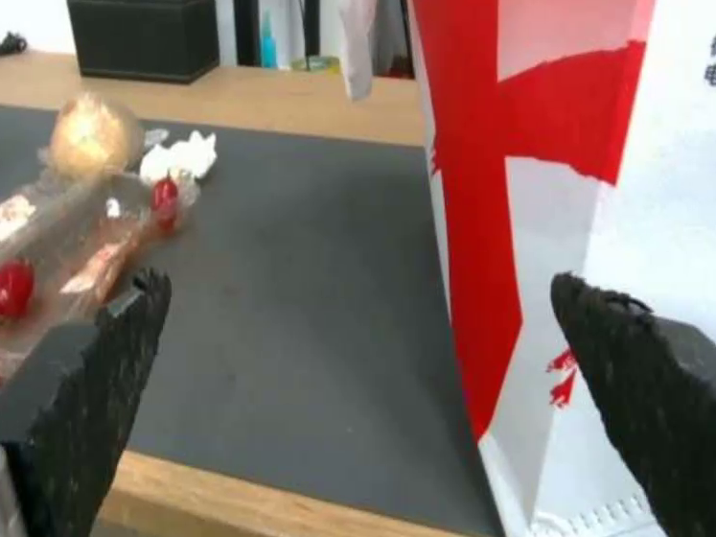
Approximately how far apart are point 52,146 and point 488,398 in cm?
45.1

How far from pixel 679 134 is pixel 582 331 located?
68mm

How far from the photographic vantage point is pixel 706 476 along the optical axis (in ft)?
0.27

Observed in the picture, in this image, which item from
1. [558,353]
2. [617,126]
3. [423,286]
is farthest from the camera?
[423,286]

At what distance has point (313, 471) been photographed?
0.24 meters

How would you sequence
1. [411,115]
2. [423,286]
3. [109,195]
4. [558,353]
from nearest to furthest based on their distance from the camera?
1. [558,353]
2. [423,286]
3. [109,195]
4. [411,115]

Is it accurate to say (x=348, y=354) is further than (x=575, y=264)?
Yes

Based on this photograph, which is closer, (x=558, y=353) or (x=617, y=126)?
(x=617, y=126)

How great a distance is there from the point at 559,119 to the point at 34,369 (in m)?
0.16

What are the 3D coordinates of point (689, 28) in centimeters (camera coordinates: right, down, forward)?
(9.4, -5.1, 14.2)

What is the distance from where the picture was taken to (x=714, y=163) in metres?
0.15

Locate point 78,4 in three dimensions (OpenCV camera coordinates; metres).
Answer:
(-0.445, -0.315, 0.719)

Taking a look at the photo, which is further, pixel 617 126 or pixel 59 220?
pixel 59 220

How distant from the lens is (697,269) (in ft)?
0.52

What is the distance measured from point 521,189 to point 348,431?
13.8 centimetres

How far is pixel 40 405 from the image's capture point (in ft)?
0.24

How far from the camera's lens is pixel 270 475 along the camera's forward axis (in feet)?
0.78

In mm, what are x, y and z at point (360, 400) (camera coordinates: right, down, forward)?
(1, 59, 278)

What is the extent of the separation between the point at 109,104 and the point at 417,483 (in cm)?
41.6

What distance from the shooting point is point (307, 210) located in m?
0.44

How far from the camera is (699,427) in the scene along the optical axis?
84 mm

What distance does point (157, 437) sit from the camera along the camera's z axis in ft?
0.82
